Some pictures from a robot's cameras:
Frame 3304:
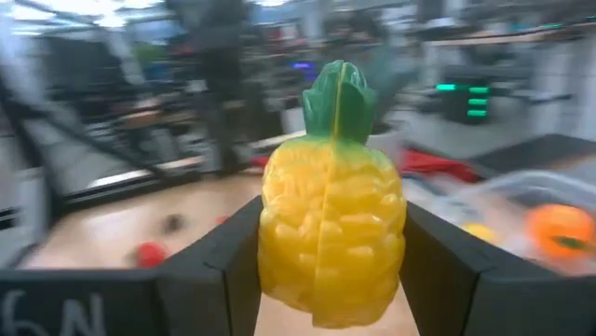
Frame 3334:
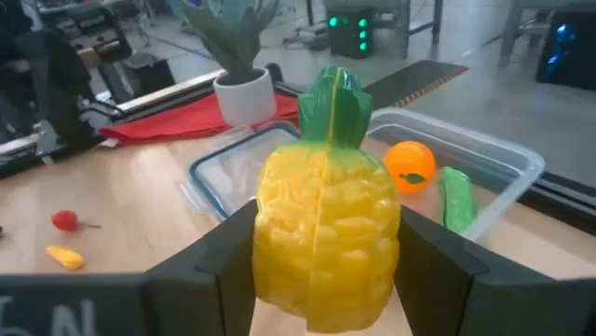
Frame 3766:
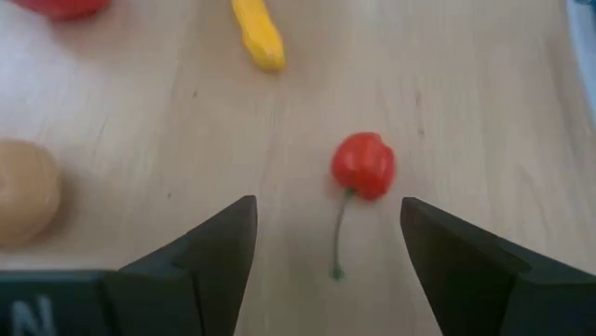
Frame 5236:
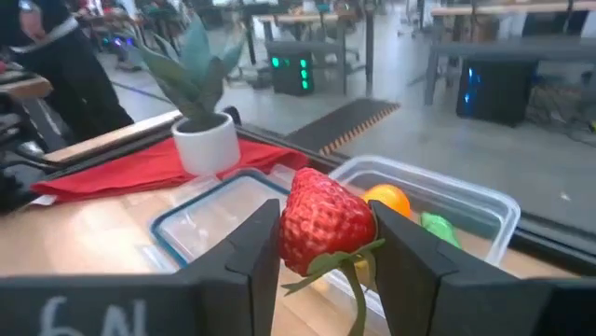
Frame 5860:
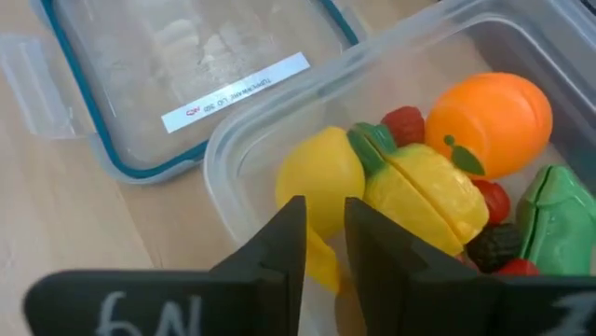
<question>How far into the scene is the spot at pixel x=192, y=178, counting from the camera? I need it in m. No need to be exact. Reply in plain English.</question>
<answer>The camera is 0.18 m from the spot at pixel x=192, y=178.</answer>
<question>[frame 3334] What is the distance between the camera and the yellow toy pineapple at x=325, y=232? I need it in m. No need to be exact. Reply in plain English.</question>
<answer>About 0.08 m.</answer>
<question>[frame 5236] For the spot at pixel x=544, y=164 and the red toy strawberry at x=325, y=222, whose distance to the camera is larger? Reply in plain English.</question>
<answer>The spot at pixel x=544, y=164 is further.</answer>
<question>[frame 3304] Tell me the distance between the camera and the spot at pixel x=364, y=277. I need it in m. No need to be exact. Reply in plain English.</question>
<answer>0.08 m or so.</answer>
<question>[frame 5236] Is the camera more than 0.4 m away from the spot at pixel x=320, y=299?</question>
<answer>No</answer>
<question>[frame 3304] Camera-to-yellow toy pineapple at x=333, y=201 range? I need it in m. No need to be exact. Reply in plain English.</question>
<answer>About 0.08 m.</answer>
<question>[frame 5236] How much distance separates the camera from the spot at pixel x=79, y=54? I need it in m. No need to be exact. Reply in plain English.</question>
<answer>About 1.61 m from the camera.</answer>
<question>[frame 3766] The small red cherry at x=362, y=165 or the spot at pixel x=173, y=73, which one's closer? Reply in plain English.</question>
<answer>That would be the small red cherry at x=362, y=165.</answer>
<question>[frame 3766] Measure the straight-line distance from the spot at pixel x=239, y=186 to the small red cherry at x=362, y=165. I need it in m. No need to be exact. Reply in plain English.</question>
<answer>I get 0.05 m.</answer>
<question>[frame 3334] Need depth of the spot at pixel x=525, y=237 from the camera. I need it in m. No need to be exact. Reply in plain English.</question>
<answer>Looks like 0.26 m.</answer>
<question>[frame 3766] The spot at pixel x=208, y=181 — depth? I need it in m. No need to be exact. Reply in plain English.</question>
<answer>It's about 0.13 m away.</answer>
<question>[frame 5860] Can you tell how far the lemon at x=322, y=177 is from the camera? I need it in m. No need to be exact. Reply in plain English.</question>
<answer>Its depth is about 0.14 m.</answer>
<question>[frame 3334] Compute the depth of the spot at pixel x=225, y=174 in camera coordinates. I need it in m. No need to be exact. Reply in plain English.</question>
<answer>Depth: 0.41 m.</answer>
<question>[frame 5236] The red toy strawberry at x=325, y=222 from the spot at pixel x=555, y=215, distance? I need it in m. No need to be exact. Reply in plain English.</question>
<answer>That's roughly 1.92 m.</answer>
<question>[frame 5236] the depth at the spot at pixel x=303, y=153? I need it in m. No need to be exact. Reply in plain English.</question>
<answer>It's about 0.47 m away.</answer>
